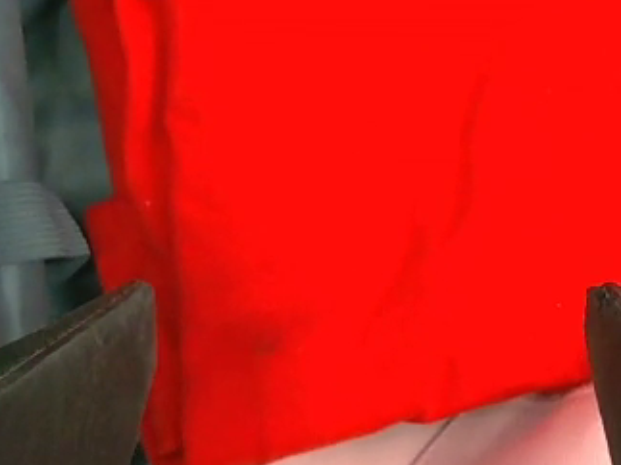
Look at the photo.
Would the red folded garment near (x=418, y=118) have to move leftward in the picture to reach its centre?
yes
Is the claim 'the red folded garment near (x=418, y=118) is not on the right side of the photo' correct?
no
